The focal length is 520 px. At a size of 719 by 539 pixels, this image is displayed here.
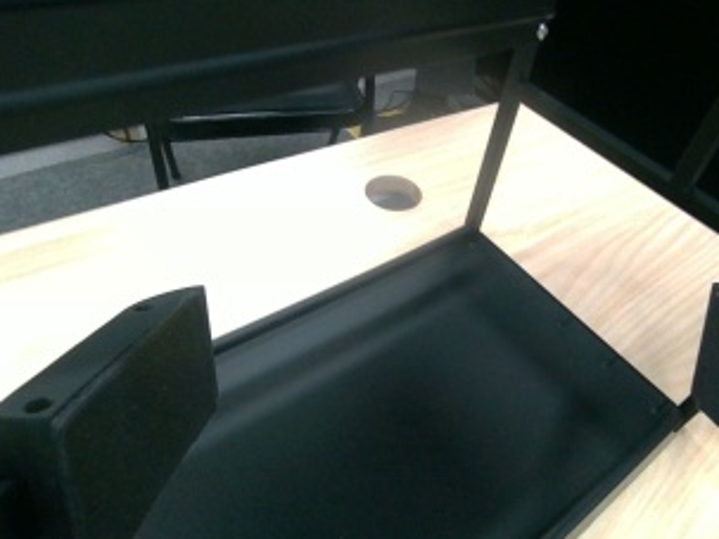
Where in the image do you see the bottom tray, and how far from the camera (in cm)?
(423, 388), 28.5 cm

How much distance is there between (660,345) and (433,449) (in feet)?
0.58

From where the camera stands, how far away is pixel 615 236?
0.40m

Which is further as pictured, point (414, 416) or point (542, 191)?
point (542, 191)

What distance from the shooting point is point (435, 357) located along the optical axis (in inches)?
11.81

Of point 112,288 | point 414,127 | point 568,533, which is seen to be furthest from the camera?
point 414,127

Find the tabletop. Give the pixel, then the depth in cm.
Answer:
(395, 193), 40.8 cm

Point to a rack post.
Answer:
(501, 138)

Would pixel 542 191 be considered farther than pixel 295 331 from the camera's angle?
Yes

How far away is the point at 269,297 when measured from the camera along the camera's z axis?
0.32m

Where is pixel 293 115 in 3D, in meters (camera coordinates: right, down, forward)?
(-0.112, -0.266, 0.903)

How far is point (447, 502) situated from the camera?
241 mm

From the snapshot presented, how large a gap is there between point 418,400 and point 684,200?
0.557 ft

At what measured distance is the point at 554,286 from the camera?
1.148 feet

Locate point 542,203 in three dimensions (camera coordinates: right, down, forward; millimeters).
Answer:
(152, -55, 416)

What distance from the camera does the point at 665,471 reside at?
0.26 meters

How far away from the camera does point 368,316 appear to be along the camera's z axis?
12.49 inches

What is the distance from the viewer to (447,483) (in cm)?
24.8

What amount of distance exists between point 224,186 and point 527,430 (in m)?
0.27

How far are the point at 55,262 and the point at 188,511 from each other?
184 mm
